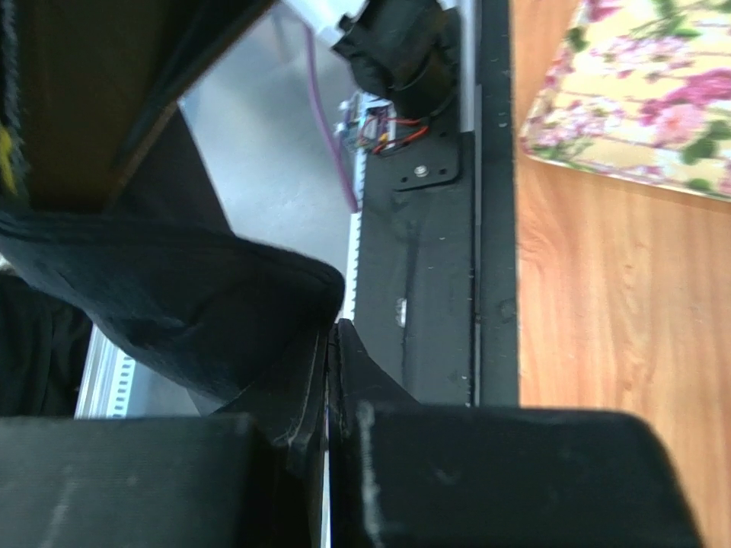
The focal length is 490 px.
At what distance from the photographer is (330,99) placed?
59.0 centimetres

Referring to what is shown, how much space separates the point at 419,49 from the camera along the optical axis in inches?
15.96

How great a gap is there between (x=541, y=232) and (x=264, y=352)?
1.148ft

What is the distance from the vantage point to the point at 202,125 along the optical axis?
0.718m

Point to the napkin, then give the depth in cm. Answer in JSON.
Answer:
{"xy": [154, 291], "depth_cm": 9.0}

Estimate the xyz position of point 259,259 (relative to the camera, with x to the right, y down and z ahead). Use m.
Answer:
(-0.023, -0.003, 0.104)

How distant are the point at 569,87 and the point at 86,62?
453 mm

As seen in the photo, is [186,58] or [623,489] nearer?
[623,489]

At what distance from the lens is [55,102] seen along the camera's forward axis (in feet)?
0.195

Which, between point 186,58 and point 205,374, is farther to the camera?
point 205,374

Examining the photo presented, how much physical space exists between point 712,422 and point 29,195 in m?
0.395

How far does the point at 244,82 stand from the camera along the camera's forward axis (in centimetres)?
69.4

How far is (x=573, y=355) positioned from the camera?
1.259ft

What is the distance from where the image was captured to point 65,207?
64mm

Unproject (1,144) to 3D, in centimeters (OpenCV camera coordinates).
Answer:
(-4.6, -1.6, 5.8)

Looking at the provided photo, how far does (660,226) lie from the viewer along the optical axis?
1.239 feet

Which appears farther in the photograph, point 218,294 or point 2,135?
point 218,294

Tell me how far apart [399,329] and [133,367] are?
0.407 meters

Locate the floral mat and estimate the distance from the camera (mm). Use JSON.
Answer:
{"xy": [681, 91], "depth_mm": 391}
